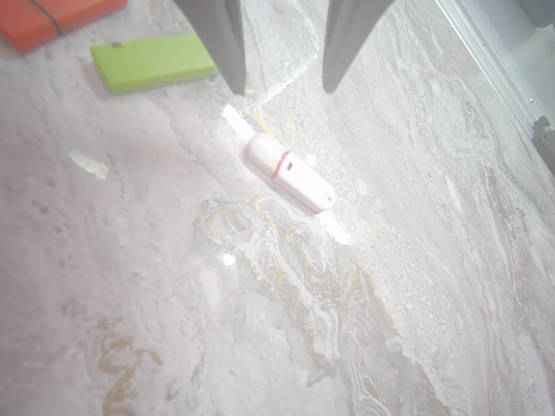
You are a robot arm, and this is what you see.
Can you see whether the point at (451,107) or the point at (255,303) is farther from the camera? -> the point at (451,107)
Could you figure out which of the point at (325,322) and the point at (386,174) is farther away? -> the point at (386,174)
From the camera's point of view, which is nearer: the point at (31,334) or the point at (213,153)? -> the point at (31,334)
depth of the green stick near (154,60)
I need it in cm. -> 11.4 cm
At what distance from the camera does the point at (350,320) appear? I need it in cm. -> 13.2 cm
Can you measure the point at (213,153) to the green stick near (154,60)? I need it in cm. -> 4.7 cm
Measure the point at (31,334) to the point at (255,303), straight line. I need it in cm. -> 7.9 cm
